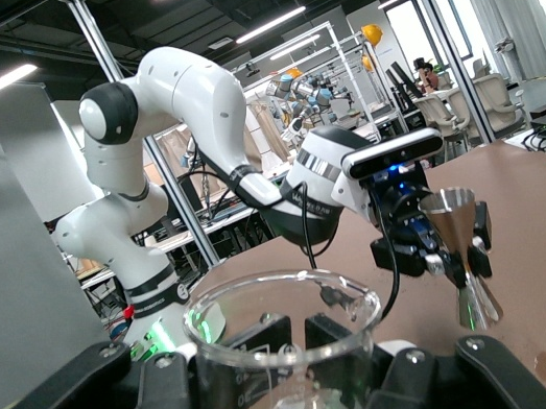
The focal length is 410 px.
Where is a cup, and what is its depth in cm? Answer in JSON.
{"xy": [261, 368], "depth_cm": 9.9}
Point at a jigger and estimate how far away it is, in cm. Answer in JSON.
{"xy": [449, 209], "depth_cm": 36.6}
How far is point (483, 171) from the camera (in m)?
1.20
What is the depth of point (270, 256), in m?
1.39
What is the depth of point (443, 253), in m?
0.38
